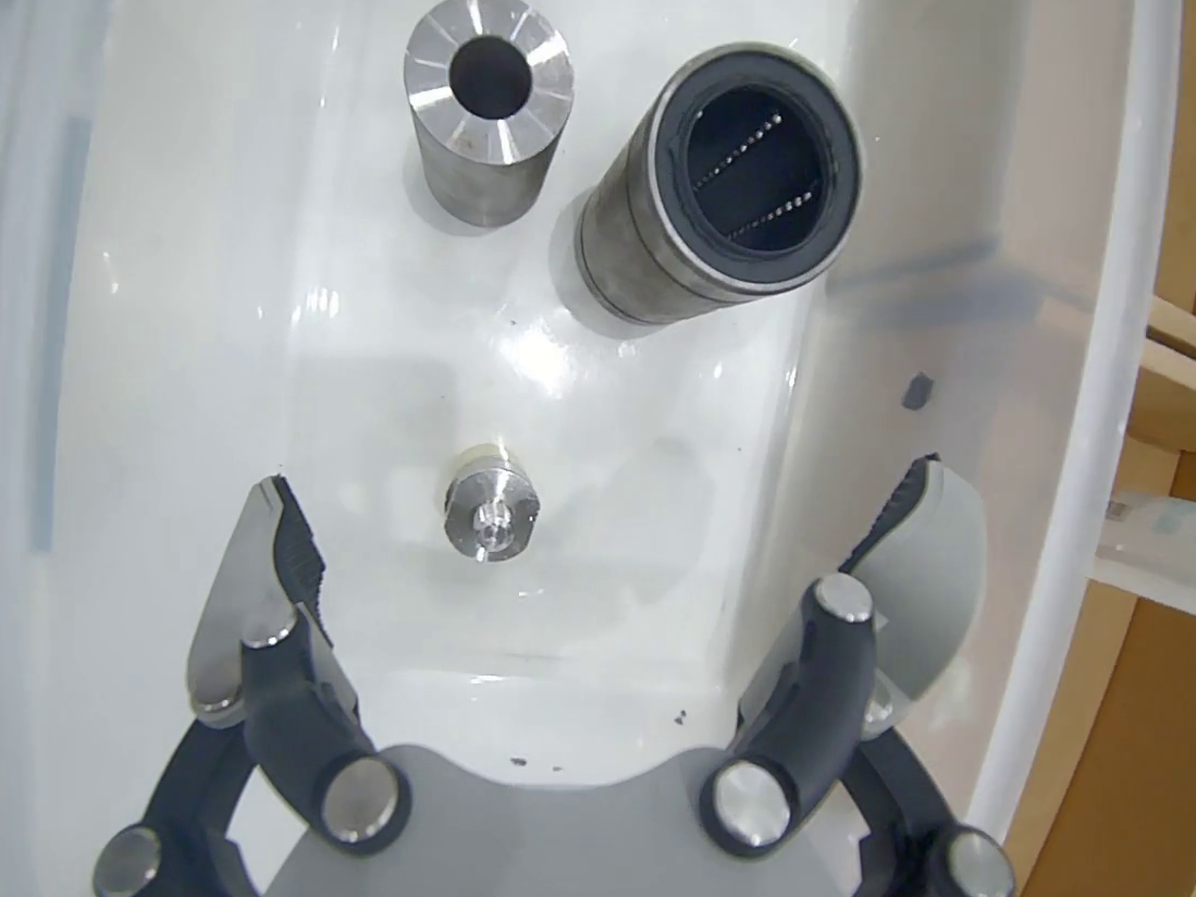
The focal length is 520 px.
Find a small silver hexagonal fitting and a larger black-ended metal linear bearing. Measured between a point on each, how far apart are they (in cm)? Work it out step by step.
Small silver hexagonal fitting: at (490, 518), depth ≈ 12.9 cm
Larger black-ended metal linear bearing: at (728, 207), depth ≈ 14.6 cm
Gap across the image ≈ 10.7 cm
Depth gap = 14.6 - 12.9 = 1.7 cm
Distance = √(gap across the image² + depth gap²) = √(10.7² + 1.7²) = 10.8 cm
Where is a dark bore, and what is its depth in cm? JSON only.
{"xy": [491, 76], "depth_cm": 11.7}
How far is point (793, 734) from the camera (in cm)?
6.8
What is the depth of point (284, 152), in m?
0.15
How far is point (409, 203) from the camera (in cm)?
16.0
